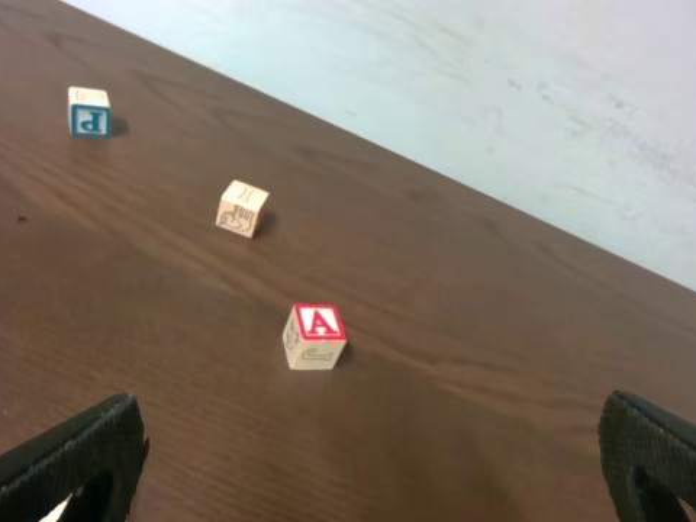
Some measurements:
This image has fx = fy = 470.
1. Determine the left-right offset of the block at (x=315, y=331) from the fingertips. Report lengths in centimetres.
left: 3.1 centimetres
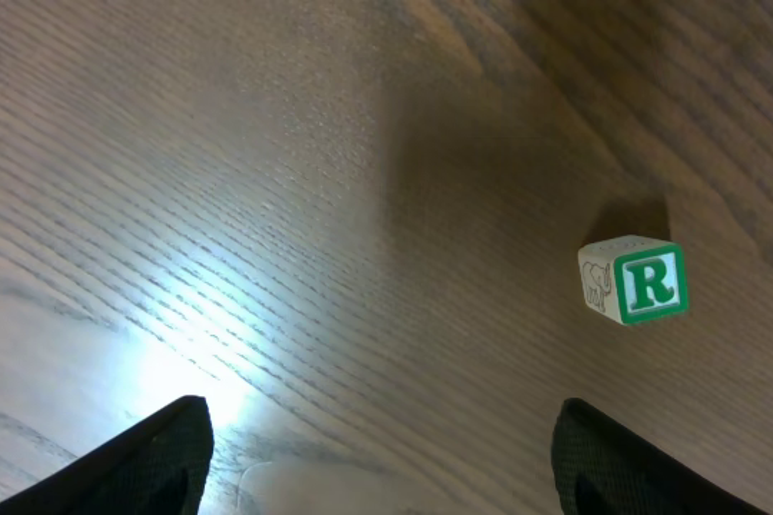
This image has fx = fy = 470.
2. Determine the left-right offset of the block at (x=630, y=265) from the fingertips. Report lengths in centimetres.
right: 10.2 centimetres
